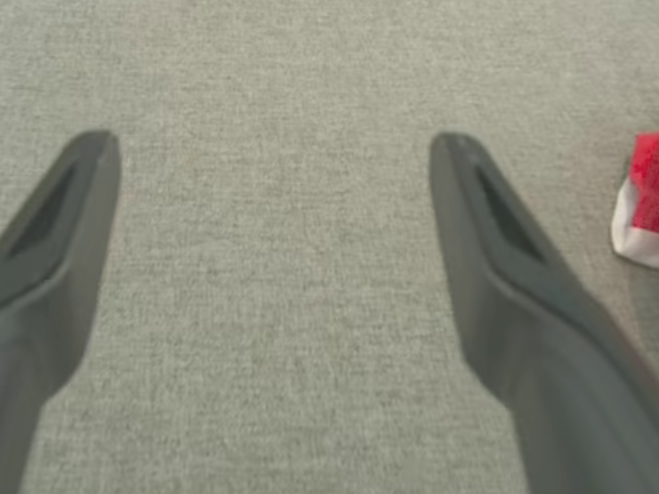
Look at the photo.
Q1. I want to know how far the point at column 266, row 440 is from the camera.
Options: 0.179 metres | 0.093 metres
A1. 0.179 metres

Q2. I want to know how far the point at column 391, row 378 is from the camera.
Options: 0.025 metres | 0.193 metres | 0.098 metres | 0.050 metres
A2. 0.193 metres

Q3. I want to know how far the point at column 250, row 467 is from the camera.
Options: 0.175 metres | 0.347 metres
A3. 0.175 metres

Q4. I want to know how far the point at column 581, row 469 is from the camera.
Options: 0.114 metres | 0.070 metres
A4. 0.070 metres

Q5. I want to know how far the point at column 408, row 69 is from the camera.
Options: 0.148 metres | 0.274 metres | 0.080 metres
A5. 0.274 metres

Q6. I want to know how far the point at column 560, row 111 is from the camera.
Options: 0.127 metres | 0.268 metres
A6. 0.268 metres

